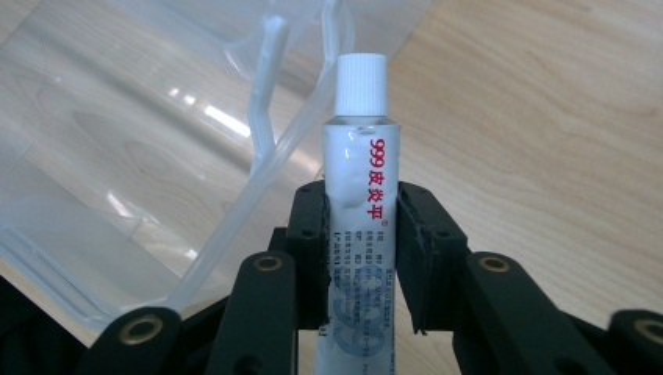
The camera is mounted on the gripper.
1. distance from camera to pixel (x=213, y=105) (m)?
0.273
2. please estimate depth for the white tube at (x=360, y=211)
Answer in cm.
9.0
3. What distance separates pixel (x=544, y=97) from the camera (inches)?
10.0
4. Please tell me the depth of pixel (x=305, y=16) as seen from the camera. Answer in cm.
28.5
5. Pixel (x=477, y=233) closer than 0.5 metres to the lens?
yes
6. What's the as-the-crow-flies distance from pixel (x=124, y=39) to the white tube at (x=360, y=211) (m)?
0.307
